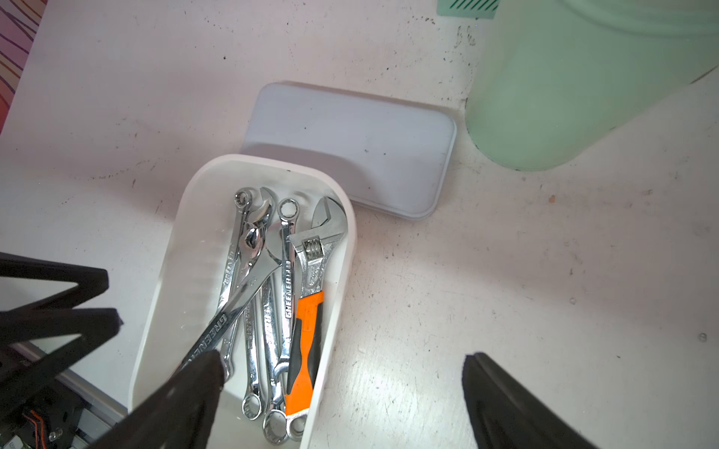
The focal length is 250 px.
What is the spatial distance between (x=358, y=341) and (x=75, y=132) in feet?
1.62

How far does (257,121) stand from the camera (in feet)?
0.88

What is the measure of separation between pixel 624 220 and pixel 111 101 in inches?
24.13

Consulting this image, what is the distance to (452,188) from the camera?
0.777 ft

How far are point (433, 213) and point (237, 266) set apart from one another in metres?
0.21

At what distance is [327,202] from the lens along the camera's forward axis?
257 mm

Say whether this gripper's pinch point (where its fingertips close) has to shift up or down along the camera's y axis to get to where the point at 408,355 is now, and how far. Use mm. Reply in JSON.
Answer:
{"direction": "down", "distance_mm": 60}

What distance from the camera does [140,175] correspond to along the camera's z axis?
330 millimetres

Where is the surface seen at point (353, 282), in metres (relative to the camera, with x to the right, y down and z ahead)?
(0.003, 0.054, 0.248)

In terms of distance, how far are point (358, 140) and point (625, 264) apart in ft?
0.78

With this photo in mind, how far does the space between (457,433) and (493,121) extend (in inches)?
9.45

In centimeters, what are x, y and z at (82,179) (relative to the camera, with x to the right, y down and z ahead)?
(-37.8, -5.9, 35.6)

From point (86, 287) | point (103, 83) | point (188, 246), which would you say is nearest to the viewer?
point (86, 287)

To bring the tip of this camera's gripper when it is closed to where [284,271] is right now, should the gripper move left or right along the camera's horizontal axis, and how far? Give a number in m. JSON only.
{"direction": "left", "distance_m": 0.068}

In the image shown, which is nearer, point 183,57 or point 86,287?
point 86,287

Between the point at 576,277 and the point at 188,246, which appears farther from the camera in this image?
the point at 188,246

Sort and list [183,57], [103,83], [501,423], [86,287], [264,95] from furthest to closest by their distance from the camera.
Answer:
[103,83] → [183,57] → [264,95] → [86,287] → [501,423]

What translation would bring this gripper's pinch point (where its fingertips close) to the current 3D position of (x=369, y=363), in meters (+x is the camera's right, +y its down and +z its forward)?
(0.018, 0.071, 0.140)

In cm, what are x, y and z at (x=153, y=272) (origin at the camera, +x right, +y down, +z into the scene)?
(-23.7, 5.4, 30.4)

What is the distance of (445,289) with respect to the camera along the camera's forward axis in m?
0.23

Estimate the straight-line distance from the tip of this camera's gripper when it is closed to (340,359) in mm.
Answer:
163

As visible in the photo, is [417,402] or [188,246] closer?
[417,402]

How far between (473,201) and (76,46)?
62.7 centimetres

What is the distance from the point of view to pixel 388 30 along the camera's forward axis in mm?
274

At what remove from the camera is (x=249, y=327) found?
264 millimetres

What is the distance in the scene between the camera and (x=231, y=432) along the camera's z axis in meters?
0.25

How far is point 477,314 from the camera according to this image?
0.718 ft
